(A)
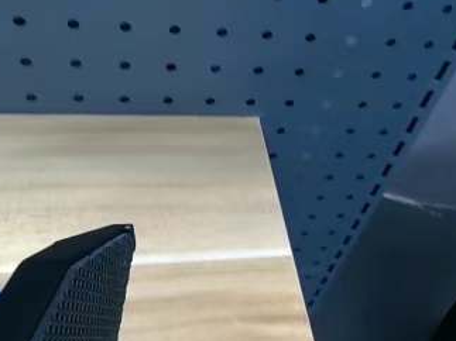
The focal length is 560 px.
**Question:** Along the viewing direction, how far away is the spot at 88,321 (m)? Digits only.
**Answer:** 0.081

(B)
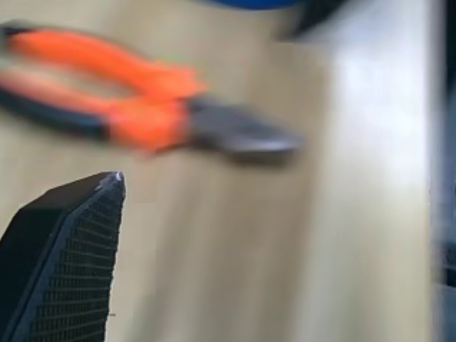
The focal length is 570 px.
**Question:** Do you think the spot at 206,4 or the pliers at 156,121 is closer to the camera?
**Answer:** pliers at 156,121

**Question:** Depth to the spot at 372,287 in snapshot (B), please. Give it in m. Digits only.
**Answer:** 0.232

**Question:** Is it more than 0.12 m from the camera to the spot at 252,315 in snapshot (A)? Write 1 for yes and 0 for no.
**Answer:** 1

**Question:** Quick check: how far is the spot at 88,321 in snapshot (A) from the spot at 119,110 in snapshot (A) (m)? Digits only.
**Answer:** 0.277

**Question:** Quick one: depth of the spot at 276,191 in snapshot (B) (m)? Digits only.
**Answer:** 0.252

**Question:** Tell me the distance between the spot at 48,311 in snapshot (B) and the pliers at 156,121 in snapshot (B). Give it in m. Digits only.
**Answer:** 0.188

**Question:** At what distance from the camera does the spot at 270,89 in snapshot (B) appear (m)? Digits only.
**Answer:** 0.287

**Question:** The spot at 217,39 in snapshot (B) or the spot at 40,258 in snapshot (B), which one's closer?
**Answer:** spot at 40,258 in snapshot (B)

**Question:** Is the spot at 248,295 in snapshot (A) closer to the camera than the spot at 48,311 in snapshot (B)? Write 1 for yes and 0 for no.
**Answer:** 0

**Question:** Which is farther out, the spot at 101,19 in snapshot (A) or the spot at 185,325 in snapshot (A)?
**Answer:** spot at 101,19 in snapshot (A)

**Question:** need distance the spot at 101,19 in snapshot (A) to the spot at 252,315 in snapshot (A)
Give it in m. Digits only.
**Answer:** 0.171

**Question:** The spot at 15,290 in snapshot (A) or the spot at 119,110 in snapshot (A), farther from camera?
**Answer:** spot at 119,110 in snapshot (A)

